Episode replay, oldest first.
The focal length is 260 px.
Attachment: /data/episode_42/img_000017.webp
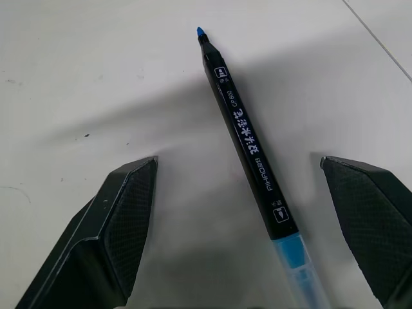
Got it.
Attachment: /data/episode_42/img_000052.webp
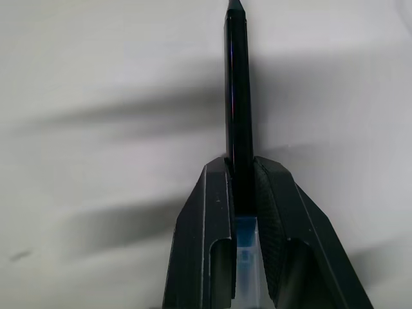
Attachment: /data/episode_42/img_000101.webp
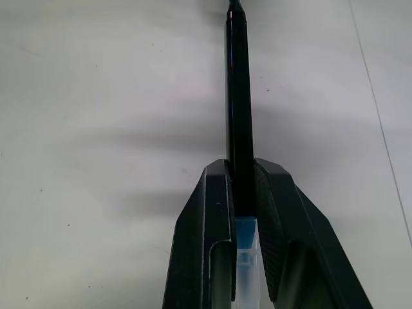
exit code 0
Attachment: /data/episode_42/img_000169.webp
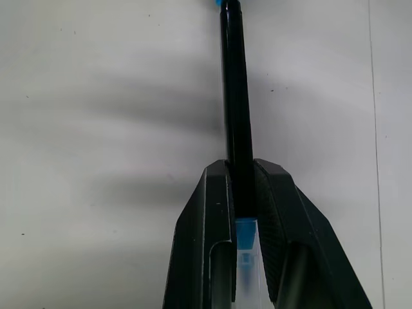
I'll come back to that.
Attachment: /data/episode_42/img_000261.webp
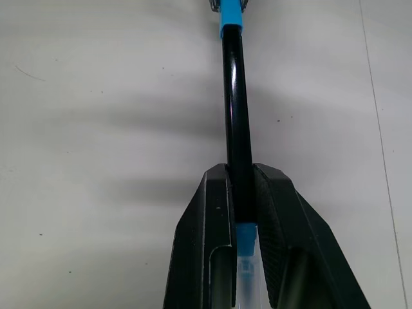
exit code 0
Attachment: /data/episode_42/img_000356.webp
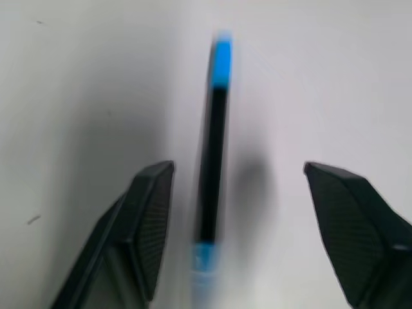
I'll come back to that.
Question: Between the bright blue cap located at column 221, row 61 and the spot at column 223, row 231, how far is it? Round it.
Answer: Approximately 4 in.

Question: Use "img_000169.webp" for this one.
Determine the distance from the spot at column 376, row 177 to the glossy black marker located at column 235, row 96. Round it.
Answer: ~7 in

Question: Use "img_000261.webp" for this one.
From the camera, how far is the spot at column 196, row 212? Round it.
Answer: I'd estimate 3 in.

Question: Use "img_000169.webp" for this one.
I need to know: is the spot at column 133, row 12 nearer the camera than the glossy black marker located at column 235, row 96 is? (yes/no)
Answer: No

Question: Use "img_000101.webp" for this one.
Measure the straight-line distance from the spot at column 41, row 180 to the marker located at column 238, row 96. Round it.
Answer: About 4 in, straight-line.

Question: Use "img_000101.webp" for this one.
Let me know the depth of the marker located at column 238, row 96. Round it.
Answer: It's about 4 in away.

